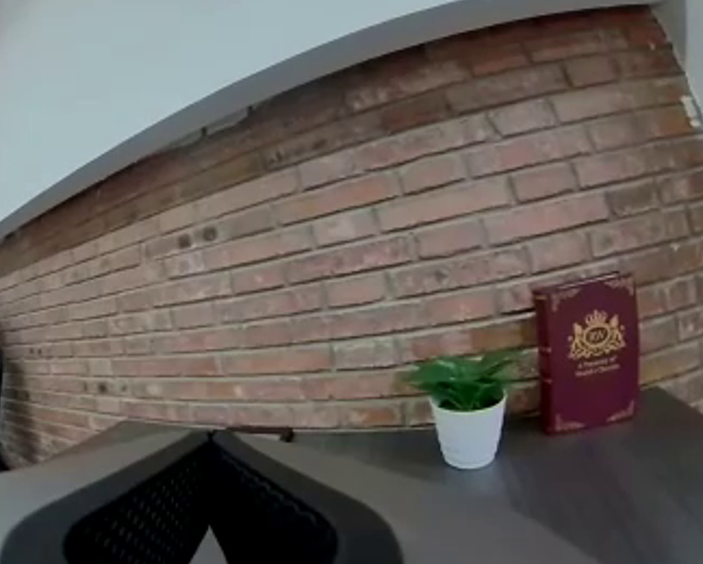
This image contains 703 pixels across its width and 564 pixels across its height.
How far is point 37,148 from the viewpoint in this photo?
0.558 m

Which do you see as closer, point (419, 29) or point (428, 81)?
point (419, 29)

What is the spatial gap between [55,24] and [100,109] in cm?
45.6

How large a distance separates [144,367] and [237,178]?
52.5 centimetres

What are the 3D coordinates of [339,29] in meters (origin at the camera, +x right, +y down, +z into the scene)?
(0.011, -0.390, 0.455)

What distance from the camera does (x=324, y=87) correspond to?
0.605 meters

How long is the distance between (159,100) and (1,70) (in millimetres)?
891

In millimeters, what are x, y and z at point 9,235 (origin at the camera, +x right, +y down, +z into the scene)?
(-1243, -186, 773)

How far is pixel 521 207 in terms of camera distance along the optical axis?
1.882 ft

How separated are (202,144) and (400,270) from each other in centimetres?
49.3

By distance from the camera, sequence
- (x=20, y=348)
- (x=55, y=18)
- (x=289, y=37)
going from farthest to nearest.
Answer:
(x=20, y=348), (x=55, y=18), (x=289, y=37)

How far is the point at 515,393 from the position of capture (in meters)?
0.586

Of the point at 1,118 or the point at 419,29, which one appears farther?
the point at 1,118

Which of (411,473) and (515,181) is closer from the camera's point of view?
(411,473)

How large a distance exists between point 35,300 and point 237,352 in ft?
2.674

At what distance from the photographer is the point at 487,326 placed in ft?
1.933

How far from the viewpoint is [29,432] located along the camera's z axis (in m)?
0.800

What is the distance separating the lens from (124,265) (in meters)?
0.688

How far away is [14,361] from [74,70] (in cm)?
111.5

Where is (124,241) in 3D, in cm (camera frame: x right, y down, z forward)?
(-55.7, -10.6, 68.5)

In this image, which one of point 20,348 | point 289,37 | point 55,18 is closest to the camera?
point 289,37

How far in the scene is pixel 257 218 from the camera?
636mm

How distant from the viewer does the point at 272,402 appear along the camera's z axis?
2.123ft
